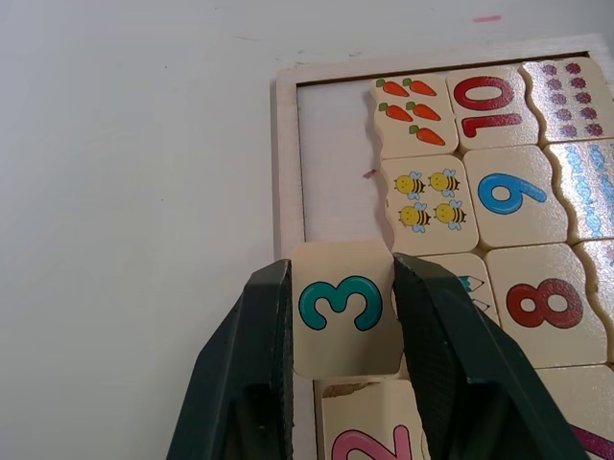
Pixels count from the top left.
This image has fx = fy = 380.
width of the tile at (x=519, y=211)?
A: 0.6 cm
B: 2.6 cm
C: 1.3 cm
-> B
